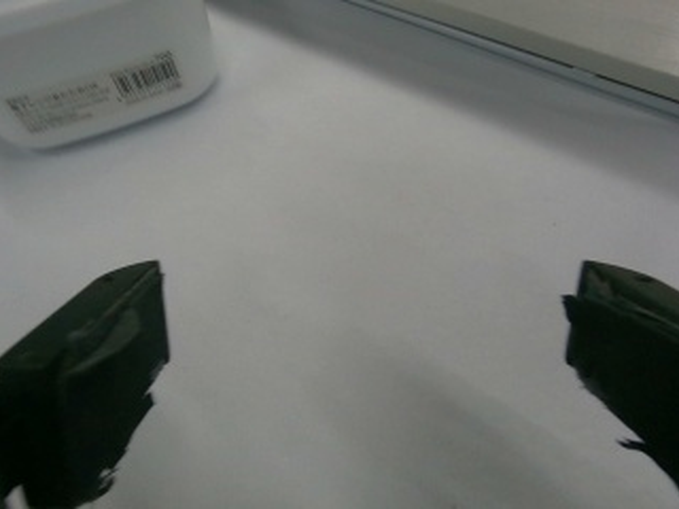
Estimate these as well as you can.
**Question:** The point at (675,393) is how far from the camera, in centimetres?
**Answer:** 7.0 centimetres

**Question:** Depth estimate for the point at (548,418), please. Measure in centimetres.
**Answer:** 13.2 centimetres

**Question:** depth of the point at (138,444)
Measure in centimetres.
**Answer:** 13.5 centimetres

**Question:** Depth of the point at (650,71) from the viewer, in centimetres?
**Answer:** 18.7 centimetres

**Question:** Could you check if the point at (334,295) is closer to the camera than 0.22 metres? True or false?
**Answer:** True

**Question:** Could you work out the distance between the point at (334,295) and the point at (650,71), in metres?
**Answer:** 0.156 metres

